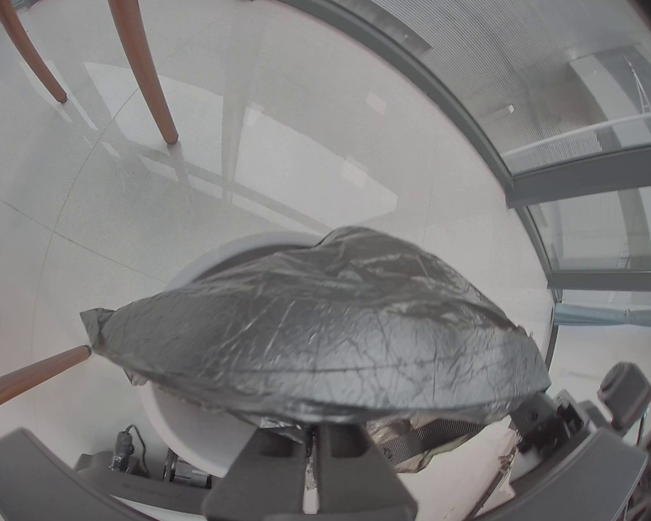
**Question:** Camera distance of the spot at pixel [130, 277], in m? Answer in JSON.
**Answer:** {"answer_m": 0.246}

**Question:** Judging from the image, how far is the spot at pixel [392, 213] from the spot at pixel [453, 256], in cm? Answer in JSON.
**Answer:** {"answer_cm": 27.1}

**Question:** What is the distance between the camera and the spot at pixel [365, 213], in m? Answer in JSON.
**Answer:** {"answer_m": 0.435}

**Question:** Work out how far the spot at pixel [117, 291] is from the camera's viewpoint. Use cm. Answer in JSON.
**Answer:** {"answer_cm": 23.6}

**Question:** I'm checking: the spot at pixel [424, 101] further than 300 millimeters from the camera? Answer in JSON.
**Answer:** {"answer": true}

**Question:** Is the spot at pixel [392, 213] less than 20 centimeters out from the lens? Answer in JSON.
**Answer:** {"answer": false}

